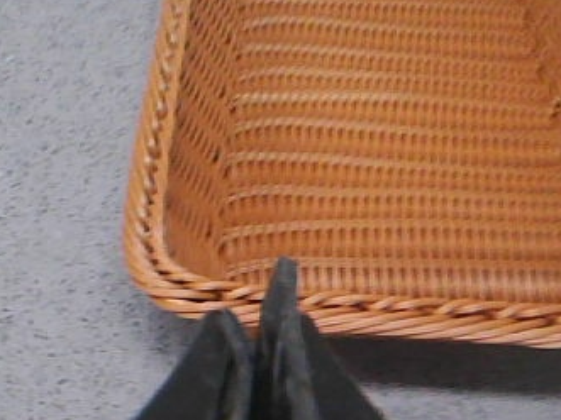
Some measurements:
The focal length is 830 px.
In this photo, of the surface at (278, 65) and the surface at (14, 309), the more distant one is the surface at (278, 65).
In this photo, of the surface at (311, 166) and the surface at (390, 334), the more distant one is the surface at (311, 166).
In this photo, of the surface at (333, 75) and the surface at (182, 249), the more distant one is the surface at (333, 75).
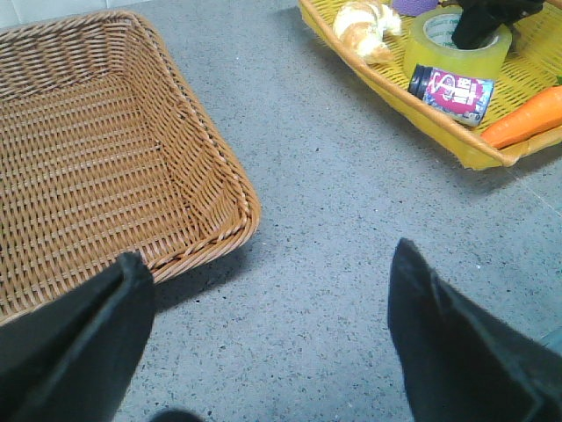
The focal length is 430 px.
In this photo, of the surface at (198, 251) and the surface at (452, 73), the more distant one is the surface at (452, 73).
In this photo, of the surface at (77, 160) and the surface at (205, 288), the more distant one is the surface at (77, 160).
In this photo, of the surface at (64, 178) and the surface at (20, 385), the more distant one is the surface at (64, 178).
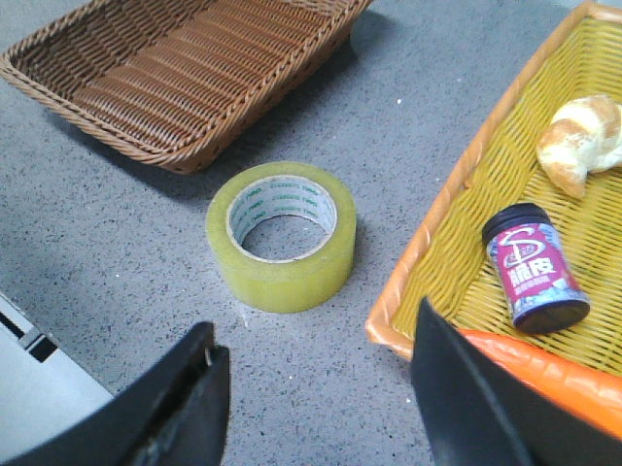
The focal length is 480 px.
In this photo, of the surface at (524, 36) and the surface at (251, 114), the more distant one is the surface at (524, 36).
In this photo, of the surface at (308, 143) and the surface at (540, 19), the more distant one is the surface at (540, 19).
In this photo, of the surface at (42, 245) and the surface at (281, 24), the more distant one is the surface at (281, 24).
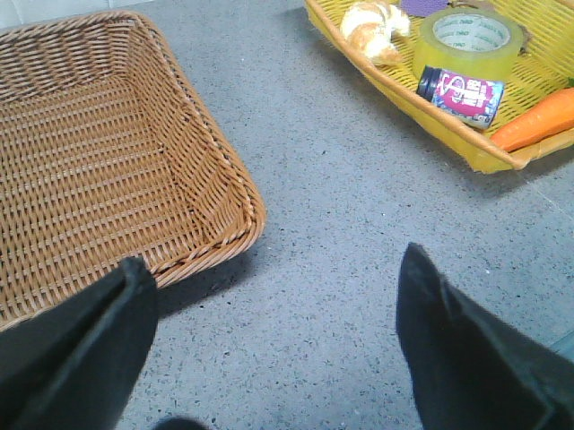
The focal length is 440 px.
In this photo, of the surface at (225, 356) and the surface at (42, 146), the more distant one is the surface at (42, 146).
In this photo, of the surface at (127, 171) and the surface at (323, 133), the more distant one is the surface at (323, 133).
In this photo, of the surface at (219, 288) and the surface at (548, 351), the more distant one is the surface at (219, 288).
